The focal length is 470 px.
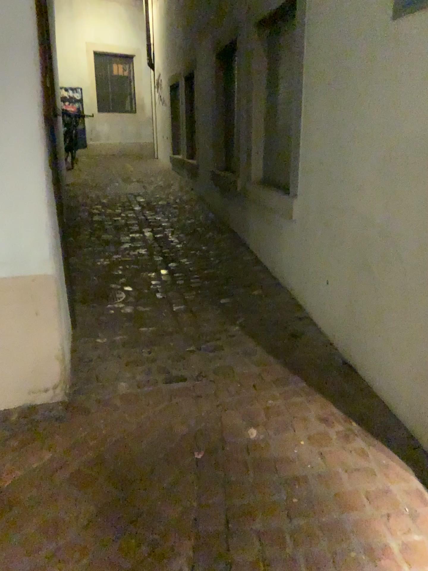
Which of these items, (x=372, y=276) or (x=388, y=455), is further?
(x=372, y=276)

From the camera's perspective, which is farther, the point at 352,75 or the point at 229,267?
the point at 229,267

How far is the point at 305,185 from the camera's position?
9.27 feet

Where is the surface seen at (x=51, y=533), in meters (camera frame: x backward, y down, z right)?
(-1.45, 0.77, -0.49)

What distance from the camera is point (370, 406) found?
205 centimetres

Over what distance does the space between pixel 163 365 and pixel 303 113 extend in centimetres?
165

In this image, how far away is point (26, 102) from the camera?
1779 millimetres

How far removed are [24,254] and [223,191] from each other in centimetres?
321

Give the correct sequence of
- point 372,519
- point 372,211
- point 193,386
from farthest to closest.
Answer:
point 193,386 → point 372,211 → point 372,519

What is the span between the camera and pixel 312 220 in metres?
2.76

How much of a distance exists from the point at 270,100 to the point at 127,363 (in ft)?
7.04

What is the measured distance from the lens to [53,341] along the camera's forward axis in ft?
6.59

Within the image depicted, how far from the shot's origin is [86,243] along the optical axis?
4.28m

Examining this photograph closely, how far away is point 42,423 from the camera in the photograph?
1.90 metres

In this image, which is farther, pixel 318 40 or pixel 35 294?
pixel 318 40

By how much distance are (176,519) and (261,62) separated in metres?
3.18

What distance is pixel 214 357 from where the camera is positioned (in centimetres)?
250

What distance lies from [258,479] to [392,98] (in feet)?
5.00

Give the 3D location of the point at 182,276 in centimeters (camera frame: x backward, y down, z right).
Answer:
(-356, -2, -23)

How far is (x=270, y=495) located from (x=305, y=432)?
36 cm

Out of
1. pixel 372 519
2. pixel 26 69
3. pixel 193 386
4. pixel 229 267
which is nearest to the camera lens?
pixel 372 519

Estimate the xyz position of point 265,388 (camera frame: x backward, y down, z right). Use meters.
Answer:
(-2.23, 0.51, 0.25)

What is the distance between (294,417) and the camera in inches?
79.4
